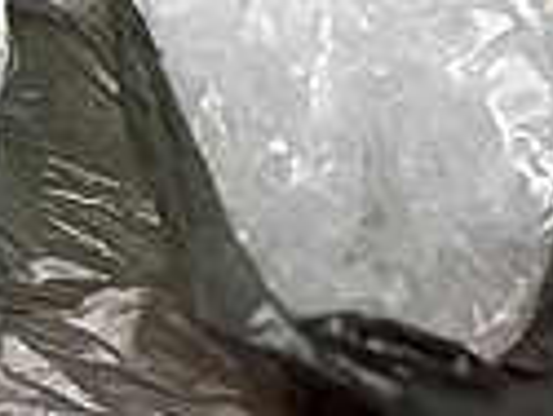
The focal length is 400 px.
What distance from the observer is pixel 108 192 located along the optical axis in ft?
0.519

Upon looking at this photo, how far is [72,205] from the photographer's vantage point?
0.510ft

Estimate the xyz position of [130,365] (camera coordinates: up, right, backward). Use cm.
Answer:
(-5.6, -5.2, -14.3)

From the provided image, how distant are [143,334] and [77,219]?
0.051 meters

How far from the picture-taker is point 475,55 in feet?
0.489

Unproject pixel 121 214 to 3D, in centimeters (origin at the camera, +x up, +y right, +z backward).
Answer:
(-0.3, -6.0, -15.7)

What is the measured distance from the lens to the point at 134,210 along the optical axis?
157 mm

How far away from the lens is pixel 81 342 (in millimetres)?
143

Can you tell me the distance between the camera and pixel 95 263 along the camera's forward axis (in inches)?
5.93

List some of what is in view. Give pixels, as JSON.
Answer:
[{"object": "trash bag", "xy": [72, 236]}]

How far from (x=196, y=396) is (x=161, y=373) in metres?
0.015

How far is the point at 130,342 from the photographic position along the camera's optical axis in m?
0.145

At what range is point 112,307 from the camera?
0.481 ft
